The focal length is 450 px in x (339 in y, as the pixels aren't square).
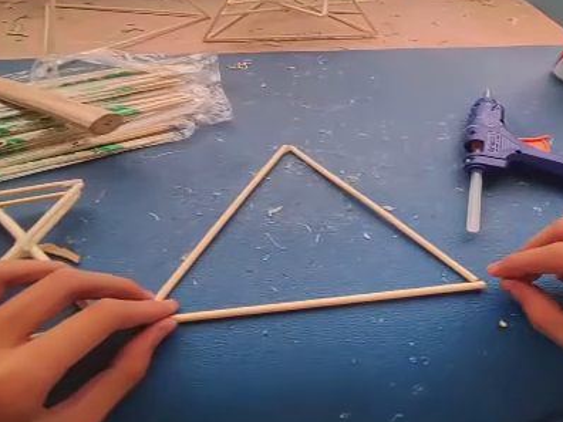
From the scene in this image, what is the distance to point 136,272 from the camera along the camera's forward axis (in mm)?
281

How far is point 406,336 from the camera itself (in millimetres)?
243

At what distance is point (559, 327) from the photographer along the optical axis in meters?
0.212

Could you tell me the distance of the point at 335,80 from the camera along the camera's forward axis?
1.310 feet

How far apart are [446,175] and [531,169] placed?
0.060m

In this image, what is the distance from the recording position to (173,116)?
0.355m

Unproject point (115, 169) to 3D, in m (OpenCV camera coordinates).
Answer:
(-0.115, -0.042, 0.337)

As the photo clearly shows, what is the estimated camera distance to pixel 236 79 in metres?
0.407

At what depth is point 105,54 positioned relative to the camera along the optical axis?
37.0cm

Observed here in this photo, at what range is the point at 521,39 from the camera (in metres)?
0.460

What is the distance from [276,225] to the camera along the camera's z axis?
0.297 metres

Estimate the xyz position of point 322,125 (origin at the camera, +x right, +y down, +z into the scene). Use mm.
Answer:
(33, -92, 357)

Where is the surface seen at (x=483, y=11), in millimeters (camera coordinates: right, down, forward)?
(264, -345, 506)
